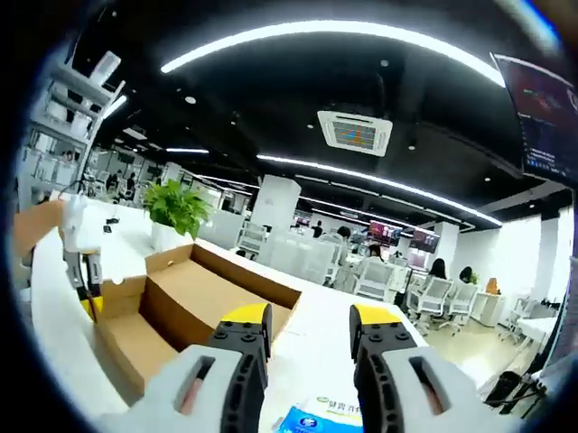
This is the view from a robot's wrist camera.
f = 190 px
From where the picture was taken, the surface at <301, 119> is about 2.60 metres away.
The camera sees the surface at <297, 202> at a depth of 4.61 metres.
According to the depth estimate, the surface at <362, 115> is 1.95 metres from the camera.
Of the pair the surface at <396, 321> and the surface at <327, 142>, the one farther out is the surface at <327, 142>.
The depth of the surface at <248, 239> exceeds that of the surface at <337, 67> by 1.89 metres.
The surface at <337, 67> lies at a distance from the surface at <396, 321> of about 2.19 metres.
